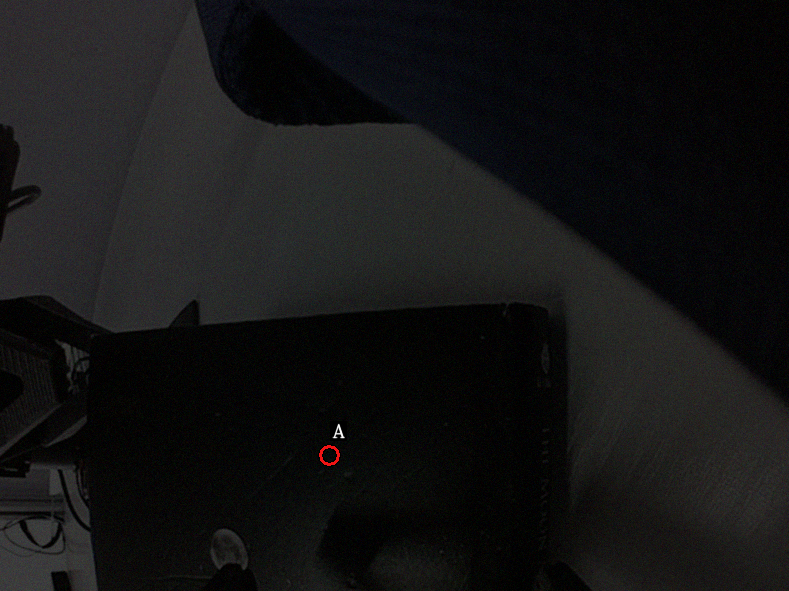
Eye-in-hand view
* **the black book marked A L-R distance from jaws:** Left: 20 mm
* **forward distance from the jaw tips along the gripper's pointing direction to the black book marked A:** 27 mm
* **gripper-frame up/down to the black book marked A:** Up: 14 mm
